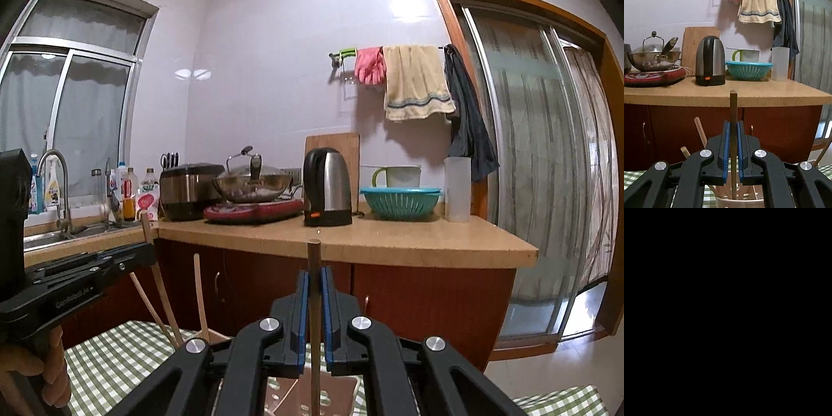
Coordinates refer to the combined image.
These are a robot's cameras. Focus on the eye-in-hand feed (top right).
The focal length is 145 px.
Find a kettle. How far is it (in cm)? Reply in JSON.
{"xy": [710, 60], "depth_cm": 61.7}
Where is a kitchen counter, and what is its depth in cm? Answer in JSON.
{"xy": [757, 92], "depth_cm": 55.7}
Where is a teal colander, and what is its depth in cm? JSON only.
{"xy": [748, 69], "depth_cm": 78.2}
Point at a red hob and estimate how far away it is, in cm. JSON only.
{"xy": [653, 78], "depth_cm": 57.4}
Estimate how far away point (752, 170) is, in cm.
7.0
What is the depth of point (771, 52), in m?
1.052
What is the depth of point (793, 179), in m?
0.064
